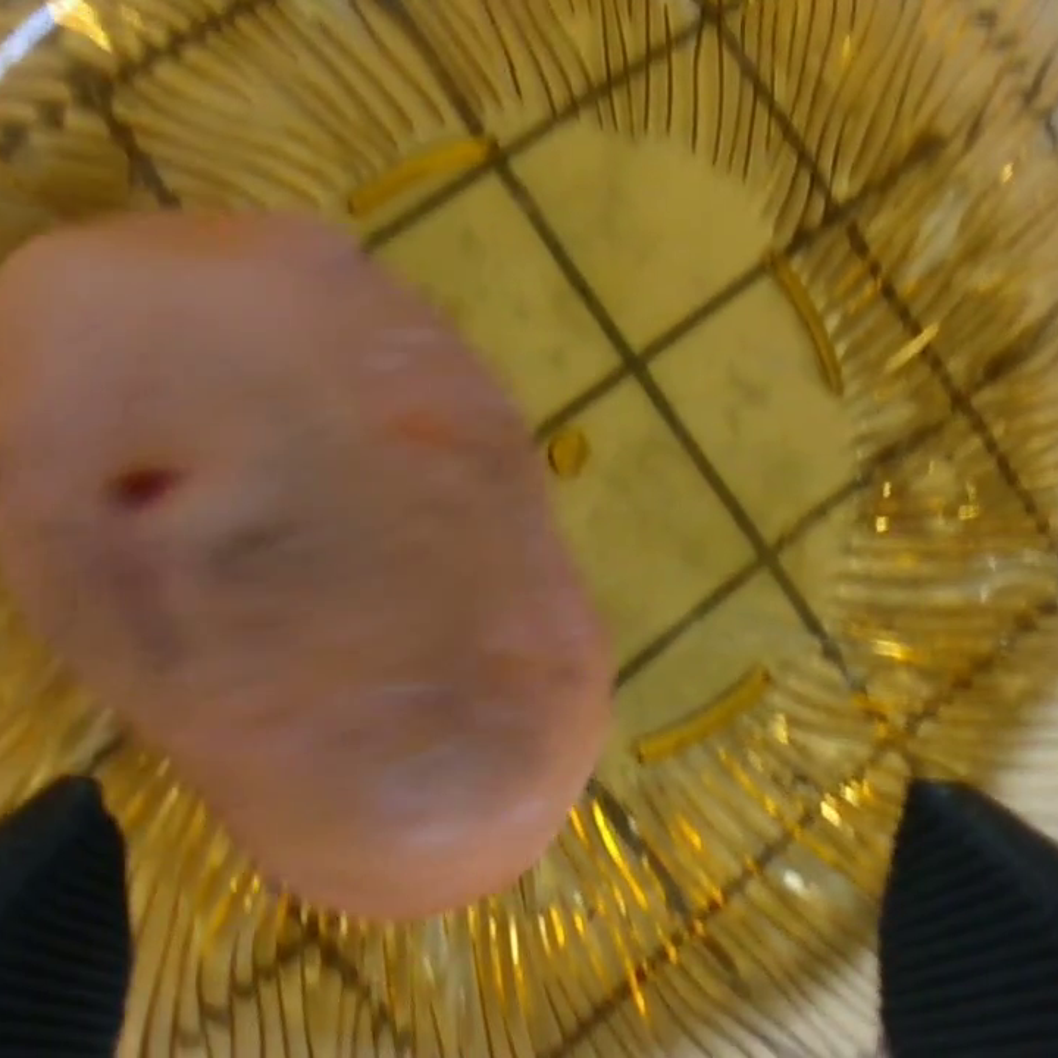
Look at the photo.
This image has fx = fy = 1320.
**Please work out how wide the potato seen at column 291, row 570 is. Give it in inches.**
Roughly 2.3 in.

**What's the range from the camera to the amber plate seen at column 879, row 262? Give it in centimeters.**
I'd estimate 23.5 cm.

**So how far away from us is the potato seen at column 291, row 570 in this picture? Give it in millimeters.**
138 mm from the camera.

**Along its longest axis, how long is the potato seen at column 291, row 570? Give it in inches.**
Somewhere around 3.5 in.

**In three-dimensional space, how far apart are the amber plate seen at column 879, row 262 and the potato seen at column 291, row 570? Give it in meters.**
0.142 m

